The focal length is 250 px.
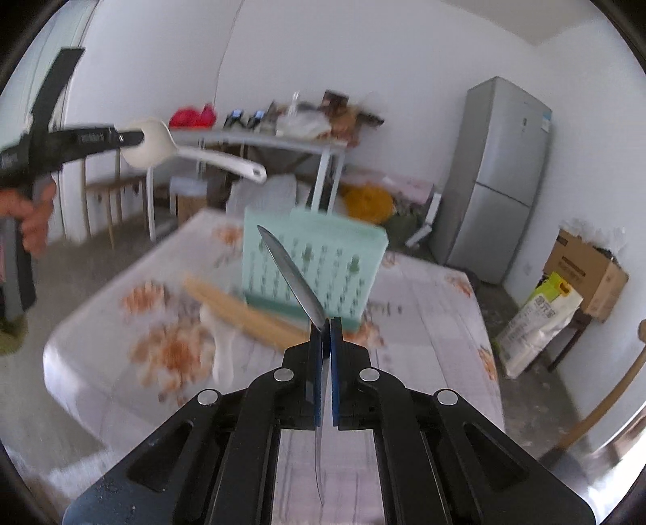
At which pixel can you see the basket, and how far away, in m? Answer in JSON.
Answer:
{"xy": [319, 259], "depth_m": 0.301}

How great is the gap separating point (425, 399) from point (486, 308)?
1707 mm

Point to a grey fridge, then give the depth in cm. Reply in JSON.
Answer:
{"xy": [505, 182], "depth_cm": 137.9}

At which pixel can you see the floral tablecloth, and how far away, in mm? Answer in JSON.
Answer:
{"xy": [424, 323], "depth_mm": 403}

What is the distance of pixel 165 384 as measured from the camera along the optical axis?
198 mm

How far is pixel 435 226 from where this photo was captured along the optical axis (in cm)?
205.6

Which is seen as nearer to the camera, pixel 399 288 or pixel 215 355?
pixel 215 355

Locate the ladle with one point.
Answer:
(194,156)

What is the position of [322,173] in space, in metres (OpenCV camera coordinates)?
(-0.029, -0.404, 1.029)

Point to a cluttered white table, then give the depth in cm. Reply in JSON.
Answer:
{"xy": [263, 141], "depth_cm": 96.7}

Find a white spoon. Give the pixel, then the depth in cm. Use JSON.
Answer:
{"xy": [220, 347], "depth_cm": 26.9}

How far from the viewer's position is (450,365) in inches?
12.36

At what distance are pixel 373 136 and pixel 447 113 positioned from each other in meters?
0.74

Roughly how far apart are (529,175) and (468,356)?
1805 millimetres

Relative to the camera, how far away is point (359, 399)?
0.240 ft

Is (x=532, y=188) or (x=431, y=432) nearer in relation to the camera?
(x=431, y=432)

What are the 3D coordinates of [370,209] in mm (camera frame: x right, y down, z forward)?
(296, -400, 1709)

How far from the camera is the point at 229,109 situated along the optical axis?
6.663ft

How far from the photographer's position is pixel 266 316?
33.4 cm

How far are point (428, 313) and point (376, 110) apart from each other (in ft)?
6.32

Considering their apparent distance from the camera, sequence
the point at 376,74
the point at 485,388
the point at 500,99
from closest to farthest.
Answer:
the point at 485,388 → the point at 500,99 → the point at 376,74

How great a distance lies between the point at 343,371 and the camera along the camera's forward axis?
0.09 metres

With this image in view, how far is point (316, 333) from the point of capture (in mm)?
108
